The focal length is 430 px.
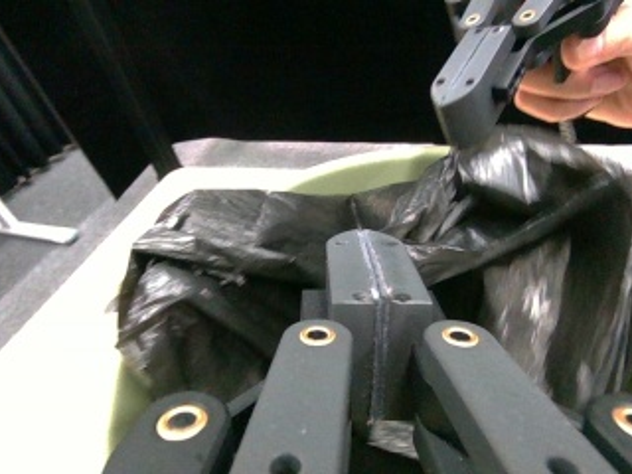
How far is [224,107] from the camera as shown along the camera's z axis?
61.35 inches

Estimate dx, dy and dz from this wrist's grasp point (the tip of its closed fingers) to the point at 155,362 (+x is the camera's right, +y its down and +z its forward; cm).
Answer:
(-6.2, 3.7, 2.4)

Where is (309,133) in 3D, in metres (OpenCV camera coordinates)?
(-0.023, -0.370, 1.531)

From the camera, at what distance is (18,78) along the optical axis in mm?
2110

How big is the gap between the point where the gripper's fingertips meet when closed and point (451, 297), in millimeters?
37

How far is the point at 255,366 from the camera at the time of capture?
0.483ft

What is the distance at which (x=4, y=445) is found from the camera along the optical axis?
1.201 ft

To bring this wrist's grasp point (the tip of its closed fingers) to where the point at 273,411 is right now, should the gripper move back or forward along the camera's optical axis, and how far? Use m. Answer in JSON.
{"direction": "back", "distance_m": 0.057}

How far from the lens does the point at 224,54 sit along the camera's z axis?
4.619 ft

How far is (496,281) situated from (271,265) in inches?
2.76

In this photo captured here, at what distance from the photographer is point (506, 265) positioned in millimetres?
124

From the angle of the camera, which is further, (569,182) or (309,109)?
(309,109)

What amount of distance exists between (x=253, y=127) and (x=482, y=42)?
147.6 centimetres

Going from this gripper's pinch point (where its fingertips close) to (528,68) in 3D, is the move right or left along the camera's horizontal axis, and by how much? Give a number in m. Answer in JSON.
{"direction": "right", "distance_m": 0.077}

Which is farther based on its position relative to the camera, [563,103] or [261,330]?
[563,103]

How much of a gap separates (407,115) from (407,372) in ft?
4.51

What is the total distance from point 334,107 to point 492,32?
1.29 m

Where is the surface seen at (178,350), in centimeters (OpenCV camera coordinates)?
(-4.4, 3.7, 13.9)

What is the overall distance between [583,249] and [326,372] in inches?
3.74

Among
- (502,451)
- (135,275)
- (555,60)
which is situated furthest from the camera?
(555,60)

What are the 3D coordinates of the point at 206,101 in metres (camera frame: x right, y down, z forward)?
(-0.396, -0.491, 1.560)

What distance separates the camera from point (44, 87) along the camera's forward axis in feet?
4.26

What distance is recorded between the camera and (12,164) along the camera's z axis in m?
2.14

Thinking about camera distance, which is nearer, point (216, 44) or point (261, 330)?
point (261, 330)

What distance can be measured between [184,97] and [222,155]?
30.1 centimetres

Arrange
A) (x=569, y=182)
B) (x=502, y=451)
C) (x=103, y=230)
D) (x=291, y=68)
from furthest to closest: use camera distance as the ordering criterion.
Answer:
(x=103, y=230) → (x=291, y=68) → (x=569, y=182) → (x=502, y=451)

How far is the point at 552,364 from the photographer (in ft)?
0.35
